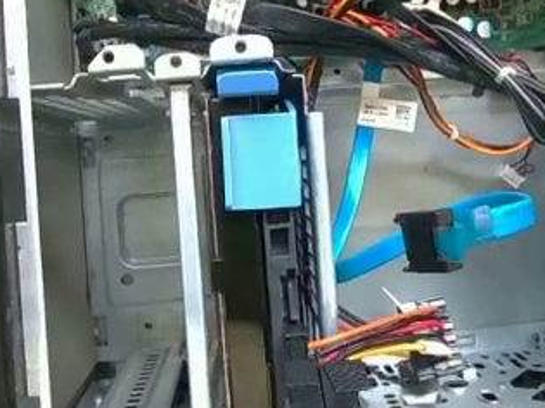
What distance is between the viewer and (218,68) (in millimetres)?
189

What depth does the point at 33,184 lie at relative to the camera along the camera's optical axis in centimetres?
17.8

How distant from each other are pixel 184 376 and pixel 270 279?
0.408 ft

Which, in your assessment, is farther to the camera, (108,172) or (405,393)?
(108,172)

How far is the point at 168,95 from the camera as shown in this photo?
196 millimetres

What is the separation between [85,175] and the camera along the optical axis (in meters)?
0.339

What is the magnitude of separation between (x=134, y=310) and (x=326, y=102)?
0.140 metres

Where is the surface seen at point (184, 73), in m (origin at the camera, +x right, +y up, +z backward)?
(-0.024, 0.036, -0.184)

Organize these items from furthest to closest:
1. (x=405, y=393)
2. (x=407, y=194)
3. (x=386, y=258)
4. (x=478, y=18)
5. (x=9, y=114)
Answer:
(x=407, y=194) > (x=478, y=18) > (x=405, y=393) > (x=386, y=258) > (x=9, y=114)

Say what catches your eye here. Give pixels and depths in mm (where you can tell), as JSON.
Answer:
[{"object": "disk", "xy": [262, 159], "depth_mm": 189}, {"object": "blue flat wire", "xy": [454, 227]}]

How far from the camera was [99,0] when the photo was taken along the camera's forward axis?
0.319 metres

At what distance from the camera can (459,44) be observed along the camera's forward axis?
27.2 cm

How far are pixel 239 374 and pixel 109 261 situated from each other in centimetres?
16.2

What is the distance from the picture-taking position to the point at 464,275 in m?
0.355

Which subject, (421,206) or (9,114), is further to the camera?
(421,206)

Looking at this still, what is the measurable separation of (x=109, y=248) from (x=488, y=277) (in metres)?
0.192

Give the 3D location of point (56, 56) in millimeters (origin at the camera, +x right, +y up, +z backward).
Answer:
(-91, 62, -285)

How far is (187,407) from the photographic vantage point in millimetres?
273
